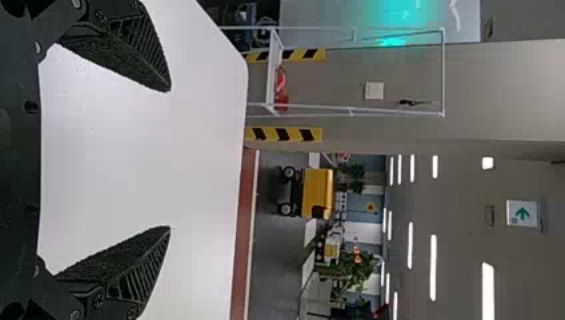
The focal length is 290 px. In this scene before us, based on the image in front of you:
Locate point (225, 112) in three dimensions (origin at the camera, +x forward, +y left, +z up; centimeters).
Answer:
(56.0, 11.0, 8.9)

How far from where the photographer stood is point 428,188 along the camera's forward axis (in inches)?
258.72

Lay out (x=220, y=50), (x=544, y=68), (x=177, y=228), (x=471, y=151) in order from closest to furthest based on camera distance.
(x=177, y=228), (x=220, y=50), (x=544, y=68), (x=471, y=151)

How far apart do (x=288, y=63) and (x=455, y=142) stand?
4.448 feet

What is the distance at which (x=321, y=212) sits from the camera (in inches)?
159.76

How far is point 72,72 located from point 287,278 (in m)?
5.111

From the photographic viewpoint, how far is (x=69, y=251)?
0.851 ft

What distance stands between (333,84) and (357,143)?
49.0 centimetres

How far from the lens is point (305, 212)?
4156mm

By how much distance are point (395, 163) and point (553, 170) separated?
31.021 ft

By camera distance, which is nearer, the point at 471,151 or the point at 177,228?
the point at 177,228

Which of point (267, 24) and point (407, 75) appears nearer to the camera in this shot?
point (407, 75)

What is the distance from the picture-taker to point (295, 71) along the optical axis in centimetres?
227.3

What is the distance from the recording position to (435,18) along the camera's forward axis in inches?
84.08

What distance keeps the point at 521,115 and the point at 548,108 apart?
14.8 centimetres

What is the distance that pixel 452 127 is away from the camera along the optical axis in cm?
193.7

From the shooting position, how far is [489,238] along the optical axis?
3.536 m

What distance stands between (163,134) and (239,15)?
2.379 m

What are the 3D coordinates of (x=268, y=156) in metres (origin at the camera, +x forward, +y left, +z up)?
(3.658, 0.179, 0.027)

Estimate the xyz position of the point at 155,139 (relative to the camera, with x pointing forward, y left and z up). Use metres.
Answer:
(0.366, 0.162, 0.025)

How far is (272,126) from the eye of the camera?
7.392 feet

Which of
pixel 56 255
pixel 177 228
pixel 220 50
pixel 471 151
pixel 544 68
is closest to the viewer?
pixel 56 255

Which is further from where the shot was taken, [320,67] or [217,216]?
[320,67]
